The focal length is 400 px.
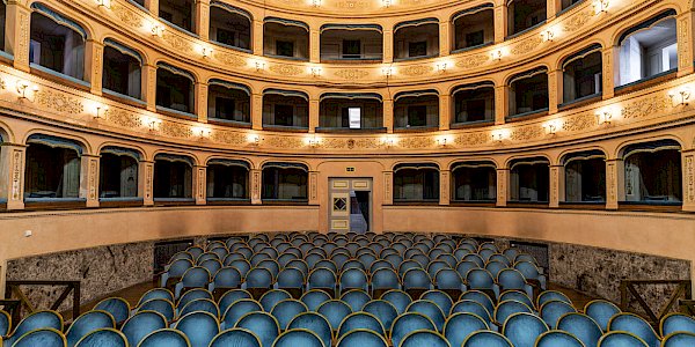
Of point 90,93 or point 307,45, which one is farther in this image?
point 307,45

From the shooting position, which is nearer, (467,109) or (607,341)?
(607,341)

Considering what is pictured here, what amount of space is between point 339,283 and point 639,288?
25.6ft

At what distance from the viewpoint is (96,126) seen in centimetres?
1159

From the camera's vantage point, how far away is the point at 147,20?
14.0 metres

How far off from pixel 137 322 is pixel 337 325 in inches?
118

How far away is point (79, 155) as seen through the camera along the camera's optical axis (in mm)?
11477

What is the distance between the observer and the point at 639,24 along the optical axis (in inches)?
438

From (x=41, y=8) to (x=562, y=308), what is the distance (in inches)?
534

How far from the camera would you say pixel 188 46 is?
15891 millimetres

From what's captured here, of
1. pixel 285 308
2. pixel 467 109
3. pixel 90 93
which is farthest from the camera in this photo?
pixel 467 109

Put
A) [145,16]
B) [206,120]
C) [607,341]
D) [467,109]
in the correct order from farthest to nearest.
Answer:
[467,109]
[206,120]
[145,16]
[607,341]

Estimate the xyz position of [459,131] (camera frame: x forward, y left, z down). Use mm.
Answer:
(17922, -5042, -1907)

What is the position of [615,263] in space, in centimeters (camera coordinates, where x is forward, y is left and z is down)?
(1109, -748, 250)

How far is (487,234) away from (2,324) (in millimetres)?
15344

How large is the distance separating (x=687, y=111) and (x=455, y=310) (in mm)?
7703

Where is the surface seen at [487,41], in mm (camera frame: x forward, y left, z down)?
(19203, -6746, -6410)

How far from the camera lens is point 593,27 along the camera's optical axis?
41.1ft

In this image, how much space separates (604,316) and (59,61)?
16546 millimetres

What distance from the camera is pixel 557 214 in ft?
44.7

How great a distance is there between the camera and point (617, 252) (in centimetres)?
1103

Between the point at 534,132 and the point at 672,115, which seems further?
the point at 534,132

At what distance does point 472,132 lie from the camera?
57.7ft
